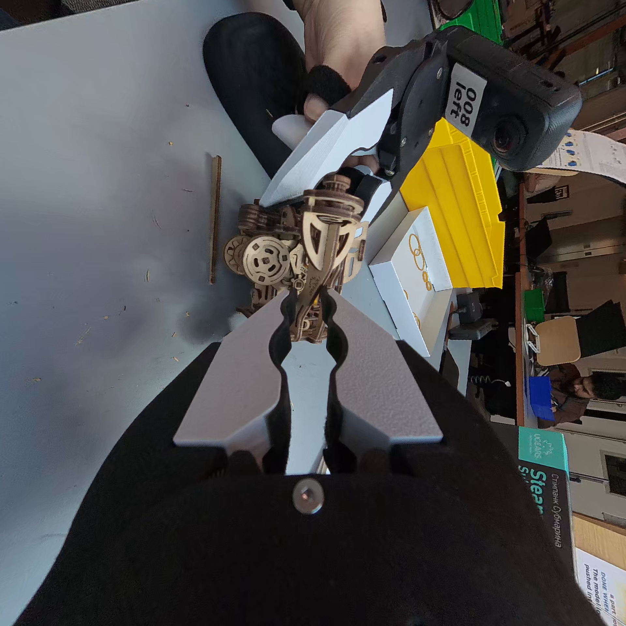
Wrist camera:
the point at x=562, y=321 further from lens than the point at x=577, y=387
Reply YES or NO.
NO.

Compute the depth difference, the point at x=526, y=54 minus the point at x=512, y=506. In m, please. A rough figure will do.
The additional distance from the camera to the point at x=526, y=54, beyond the point at x=512, y=506, is 3.5 metres.

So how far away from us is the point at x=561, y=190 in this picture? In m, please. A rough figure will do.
From where the picture was taken, the point at x=561, y=190 is about 4.1 metres away.

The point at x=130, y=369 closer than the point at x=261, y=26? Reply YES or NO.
YES.

